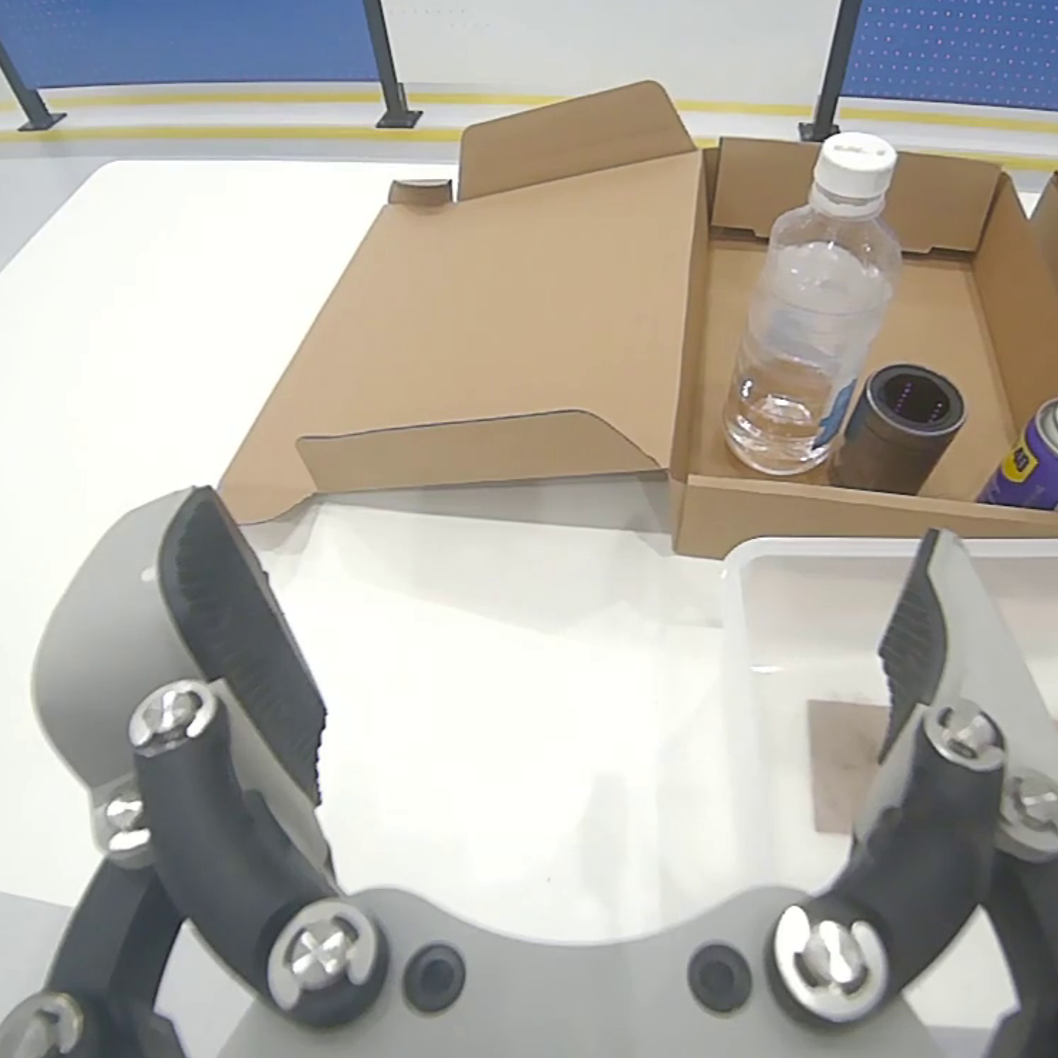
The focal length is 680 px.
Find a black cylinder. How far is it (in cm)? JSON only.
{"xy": [909, 413], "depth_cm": 35.8}
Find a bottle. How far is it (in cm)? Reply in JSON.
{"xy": [834, 256], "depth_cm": 29.1}
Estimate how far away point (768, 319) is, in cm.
32.3
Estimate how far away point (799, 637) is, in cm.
31.9
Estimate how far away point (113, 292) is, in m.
0.528
